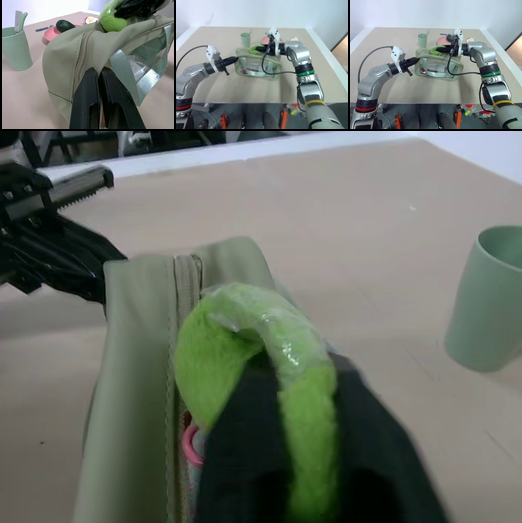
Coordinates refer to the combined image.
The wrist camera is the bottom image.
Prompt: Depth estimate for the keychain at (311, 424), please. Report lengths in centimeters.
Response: about 5.9 centimeters

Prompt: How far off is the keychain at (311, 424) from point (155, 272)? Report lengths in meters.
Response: about 0.102 meters

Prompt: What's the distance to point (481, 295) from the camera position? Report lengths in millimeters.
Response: about 263 millimeters

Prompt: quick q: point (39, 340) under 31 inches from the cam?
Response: yes

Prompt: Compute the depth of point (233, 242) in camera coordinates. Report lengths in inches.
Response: about 6.4 inches

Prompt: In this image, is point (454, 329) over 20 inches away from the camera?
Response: no

